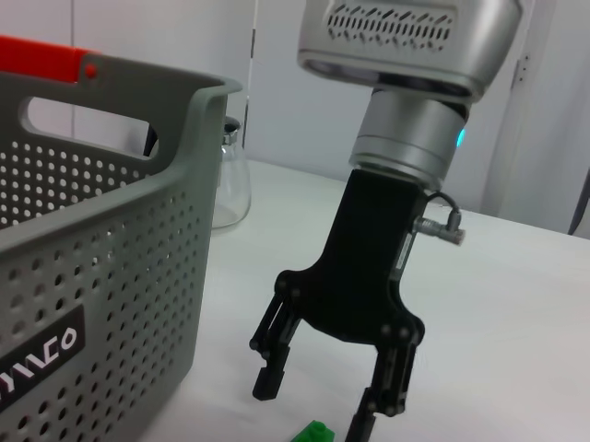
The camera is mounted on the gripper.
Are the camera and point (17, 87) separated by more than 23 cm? yes
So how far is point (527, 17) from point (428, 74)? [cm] I get 60.9 cm.
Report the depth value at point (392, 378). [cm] Maybe 28.2 cm.
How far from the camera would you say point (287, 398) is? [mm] I'd estimate 363 mm.
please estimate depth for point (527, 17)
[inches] Point (527, 17) sits about 29.9 in away.
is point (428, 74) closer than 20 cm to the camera no
